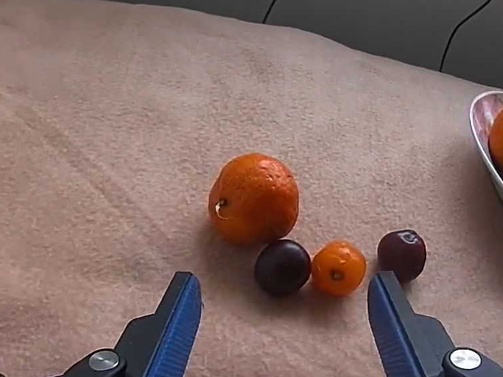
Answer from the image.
Give the 3D distance separating the kumquat located at 339,267 and the dark plum located at 282,267. [centimetres]
Measured in 3D, the distance from the kumquat to the dark plum located at 282,267 is 2.3 cm.
open gripper how much for the mandarin in centimetres?
In reality, the mandarin is 3.9 cm wide.
For a two-finger grasp, how wide is the dark plum located at 282,267 in centimetres?
The real width of the dark plum located at 282,267 is roughly 2.4 cm.
In three-dimensional space, how far apart are the red plum located at 401,255 and the counter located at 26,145 in centimetres?
The direct distance between the red plum located at 401,255 and the counter works out to 19.6 cm.
